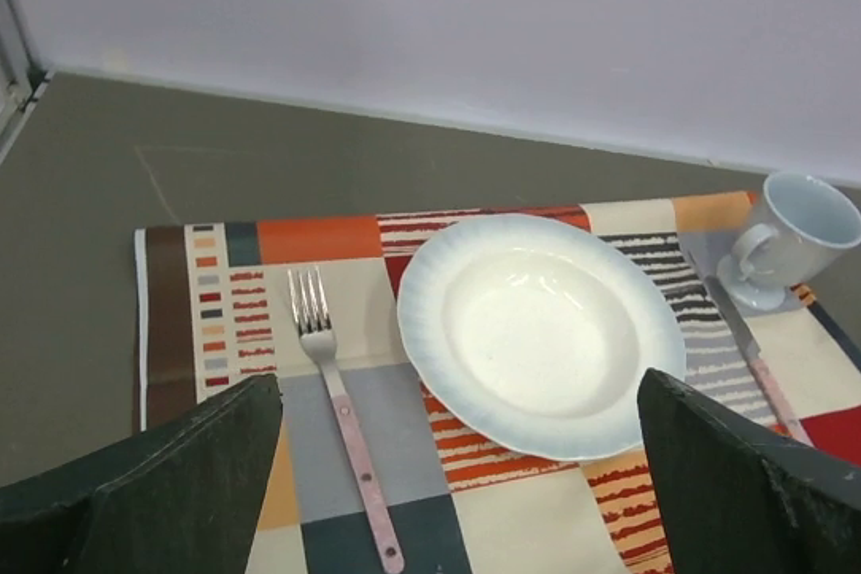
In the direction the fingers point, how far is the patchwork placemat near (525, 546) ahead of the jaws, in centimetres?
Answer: approx. 5.1 cm
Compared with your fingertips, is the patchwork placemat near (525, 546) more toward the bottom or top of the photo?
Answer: bottom
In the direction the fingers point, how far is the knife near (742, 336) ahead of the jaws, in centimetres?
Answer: approx. 23.8 cm
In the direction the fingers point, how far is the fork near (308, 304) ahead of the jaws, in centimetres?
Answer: approx. 20.9 cm
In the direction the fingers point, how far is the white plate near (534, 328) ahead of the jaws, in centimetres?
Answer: approx. 20.8 cm
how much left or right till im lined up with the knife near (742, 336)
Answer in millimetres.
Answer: 240 mm right
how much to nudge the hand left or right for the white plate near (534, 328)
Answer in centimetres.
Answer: 5.8 cm right
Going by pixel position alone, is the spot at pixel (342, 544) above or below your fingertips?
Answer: below
